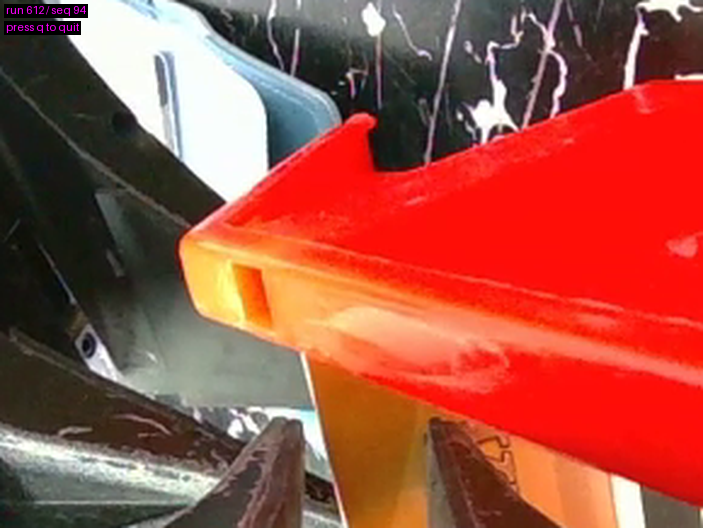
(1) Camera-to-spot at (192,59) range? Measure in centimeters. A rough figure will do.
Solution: 24cm.
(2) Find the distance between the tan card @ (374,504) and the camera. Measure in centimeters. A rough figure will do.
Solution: 14cm.
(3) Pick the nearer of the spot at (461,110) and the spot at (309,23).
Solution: The spot at (461,110).
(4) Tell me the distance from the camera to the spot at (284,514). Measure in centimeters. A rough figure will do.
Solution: 12cm.
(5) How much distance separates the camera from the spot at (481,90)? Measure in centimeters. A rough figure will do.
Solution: 18cm.
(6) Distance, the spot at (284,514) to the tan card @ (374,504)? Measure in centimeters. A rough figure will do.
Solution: 2cm.
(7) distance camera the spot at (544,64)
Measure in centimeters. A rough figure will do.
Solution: 16cm.
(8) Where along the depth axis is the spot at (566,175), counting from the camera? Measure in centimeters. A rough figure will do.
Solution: 11cm.
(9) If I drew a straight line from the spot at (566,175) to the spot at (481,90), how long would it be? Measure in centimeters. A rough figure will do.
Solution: 7cm.
